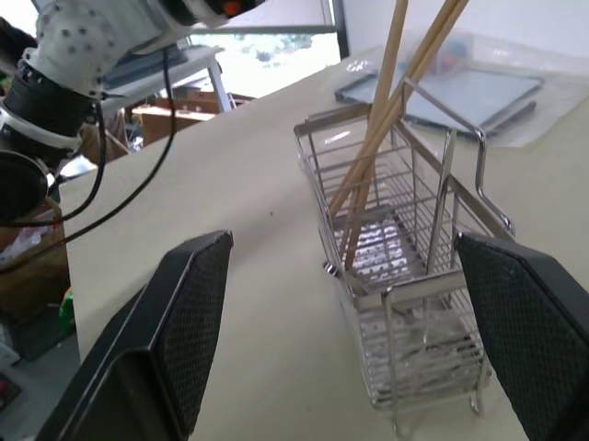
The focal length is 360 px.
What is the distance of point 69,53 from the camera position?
0.885 feet

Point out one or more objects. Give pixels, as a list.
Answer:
- basket (404, 276)

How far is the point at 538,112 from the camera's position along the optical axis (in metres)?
0.505

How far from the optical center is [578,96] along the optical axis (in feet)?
1.681

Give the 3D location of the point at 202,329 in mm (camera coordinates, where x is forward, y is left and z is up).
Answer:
(74, 18, -22)

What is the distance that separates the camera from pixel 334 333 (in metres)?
0.308

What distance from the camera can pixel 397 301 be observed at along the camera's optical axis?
6.47 inches

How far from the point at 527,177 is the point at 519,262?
41.3cm

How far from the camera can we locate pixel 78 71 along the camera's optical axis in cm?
28.0

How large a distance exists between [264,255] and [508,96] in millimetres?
458

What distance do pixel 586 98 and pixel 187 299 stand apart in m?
0.644

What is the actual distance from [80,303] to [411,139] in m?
0.398

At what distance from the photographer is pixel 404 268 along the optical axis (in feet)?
1.103

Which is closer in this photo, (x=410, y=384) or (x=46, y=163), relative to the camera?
(x=410, y=384)

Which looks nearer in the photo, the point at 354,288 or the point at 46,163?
the point at 354,288

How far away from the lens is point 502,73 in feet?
2.017

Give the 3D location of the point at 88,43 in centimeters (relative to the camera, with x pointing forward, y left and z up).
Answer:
(27.0, 15.1, 13.4)

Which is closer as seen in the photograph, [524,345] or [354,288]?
[524,345]
